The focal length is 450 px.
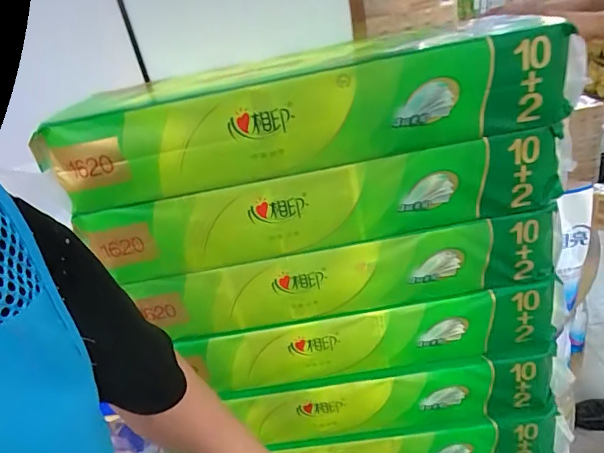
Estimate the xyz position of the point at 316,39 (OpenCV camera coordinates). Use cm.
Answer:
(2.3, -29.4, 70.8)

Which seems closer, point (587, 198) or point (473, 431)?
point (473, 431)

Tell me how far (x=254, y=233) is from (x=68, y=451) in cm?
30.2

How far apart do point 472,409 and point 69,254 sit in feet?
1.913

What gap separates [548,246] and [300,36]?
0.498m

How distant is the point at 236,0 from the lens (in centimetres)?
89.0

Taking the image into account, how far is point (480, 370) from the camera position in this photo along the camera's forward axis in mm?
612

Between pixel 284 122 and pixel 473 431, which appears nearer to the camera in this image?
pixel 284 122

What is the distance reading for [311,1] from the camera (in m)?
0.660

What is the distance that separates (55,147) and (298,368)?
408 millimetres

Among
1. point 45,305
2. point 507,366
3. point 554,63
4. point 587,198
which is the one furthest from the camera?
point 587,198

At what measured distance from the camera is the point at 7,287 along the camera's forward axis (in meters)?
0.244

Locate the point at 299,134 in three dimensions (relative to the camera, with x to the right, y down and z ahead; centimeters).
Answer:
(-0.2, -9.7, 47.4)

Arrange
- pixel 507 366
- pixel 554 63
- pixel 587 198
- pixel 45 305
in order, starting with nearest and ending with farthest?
pixel 45 305
pixel 554 63
pixel 507 366
pixel 587 198

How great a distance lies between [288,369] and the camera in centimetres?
62.2

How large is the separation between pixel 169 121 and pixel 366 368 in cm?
41.2

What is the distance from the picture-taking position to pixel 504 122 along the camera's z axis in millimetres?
487

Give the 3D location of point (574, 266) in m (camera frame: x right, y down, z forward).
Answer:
(0.549, 0.080, 0.909)

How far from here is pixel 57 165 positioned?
1.589 ft

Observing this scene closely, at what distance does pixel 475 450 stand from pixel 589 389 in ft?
4.961

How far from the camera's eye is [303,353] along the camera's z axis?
2.016ft

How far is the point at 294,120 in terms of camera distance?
0.470m

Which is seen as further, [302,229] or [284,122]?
[302,229]
